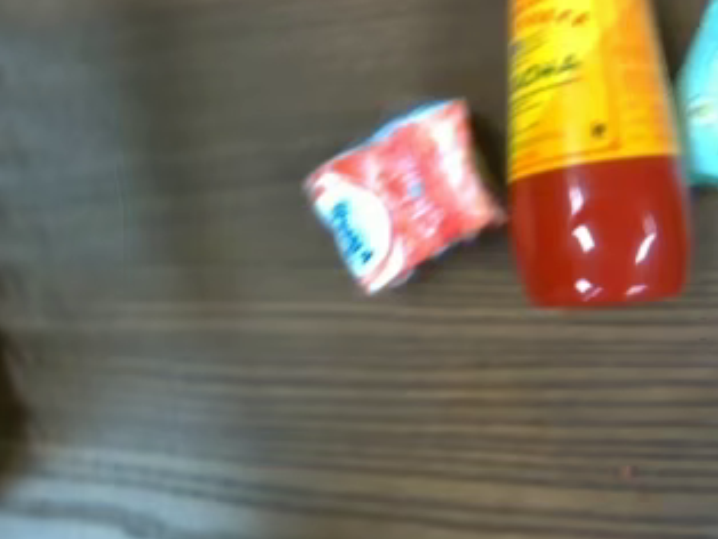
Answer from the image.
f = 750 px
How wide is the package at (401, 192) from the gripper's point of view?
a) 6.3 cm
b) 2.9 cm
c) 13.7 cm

a

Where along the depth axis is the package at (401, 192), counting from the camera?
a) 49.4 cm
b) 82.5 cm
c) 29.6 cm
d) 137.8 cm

c

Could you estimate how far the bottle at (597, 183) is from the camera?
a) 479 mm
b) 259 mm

b

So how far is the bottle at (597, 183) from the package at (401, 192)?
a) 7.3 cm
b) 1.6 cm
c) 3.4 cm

a

